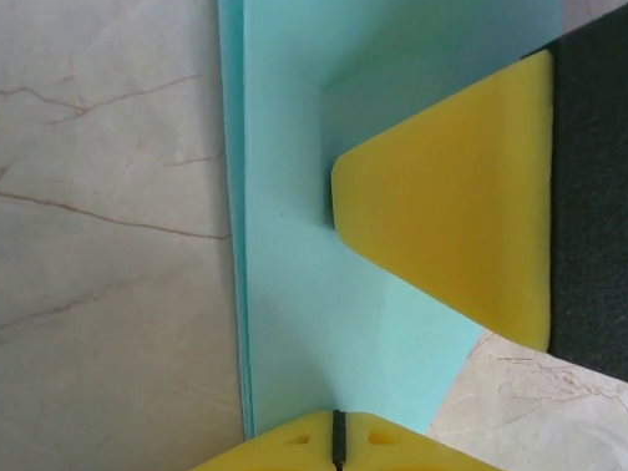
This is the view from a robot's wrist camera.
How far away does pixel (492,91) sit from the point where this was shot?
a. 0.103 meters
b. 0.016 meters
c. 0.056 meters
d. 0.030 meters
c
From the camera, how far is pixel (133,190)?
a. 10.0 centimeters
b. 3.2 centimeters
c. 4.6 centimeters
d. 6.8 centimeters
d
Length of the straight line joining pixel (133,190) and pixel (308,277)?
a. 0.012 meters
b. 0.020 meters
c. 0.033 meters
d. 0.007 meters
c
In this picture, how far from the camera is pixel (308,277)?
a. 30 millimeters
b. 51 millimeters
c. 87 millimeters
c
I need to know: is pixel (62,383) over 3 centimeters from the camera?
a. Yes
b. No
a
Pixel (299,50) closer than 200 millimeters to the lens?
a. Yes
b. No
a
